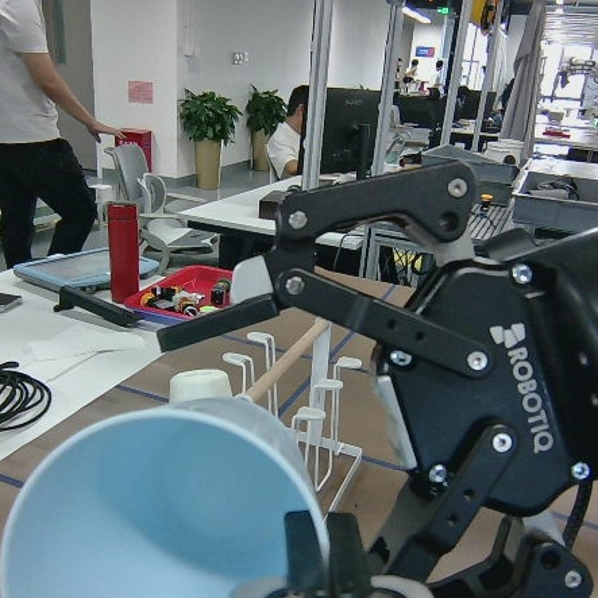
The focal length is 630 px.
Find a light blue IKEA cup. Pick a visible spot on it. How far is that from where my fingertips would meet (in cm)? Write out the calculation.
Where the fingertips would meet: pixel (330, 551), depth ≈ 16.0 cm
Light blue IKEA cup: pixel (157, 509), depth ≈ 20.2 cm
Forward = object depth - fingertip depth = 20.2 - 16.0 = 4.2 cm
Right of the fingertips ≈ -5.2 cm
Down from the fingertips ≈ 0.1 cm
Straight-line distance = √(forward² + right² + down²) = √(4.2² + (-5.2)² + 0.1²) = 6.7 cm
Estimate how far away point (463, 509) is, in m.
0.19
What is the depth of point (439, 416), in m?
0.19
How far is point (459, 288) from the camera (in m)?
0.19
